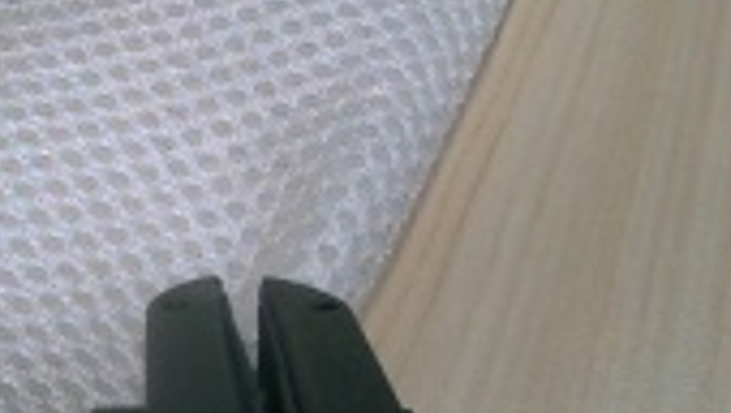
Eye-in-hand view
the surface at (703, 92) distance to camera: 16.6 centimetres
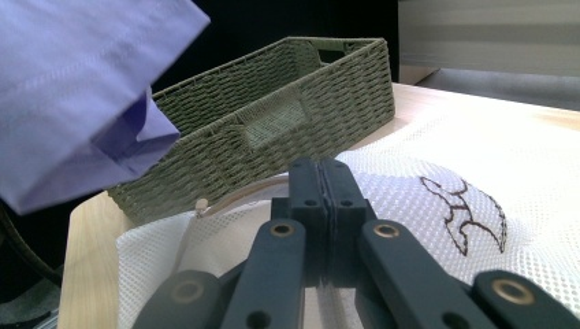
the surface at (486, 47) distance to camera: 130.1 centimetres
